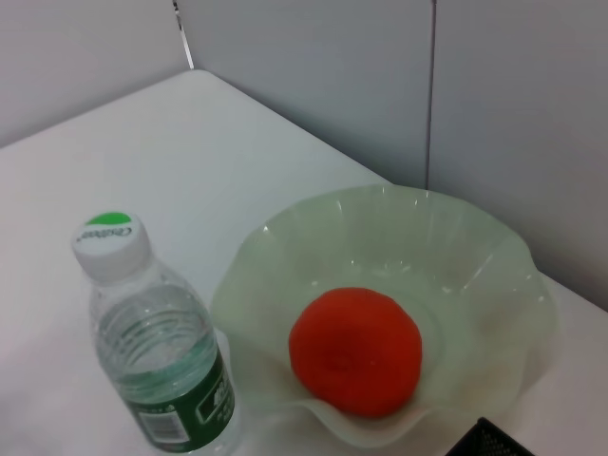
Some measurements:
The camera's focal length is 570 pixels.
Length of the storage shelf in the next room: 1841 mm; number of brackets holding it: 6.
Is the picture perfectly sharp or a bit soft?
A bit soft
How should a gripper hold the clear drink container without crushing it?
Grip its sides gently
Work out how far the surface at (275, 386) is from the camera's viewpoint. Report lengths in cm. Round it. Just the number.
36
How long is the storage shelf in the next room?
The storage shelf is 1841 mm long.
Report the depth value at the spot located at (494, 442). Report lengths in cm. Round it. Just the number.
25
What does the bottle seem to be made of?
Clear plastic
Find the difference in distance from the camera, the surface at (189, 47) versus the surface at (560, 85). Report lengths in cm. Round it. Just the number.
38
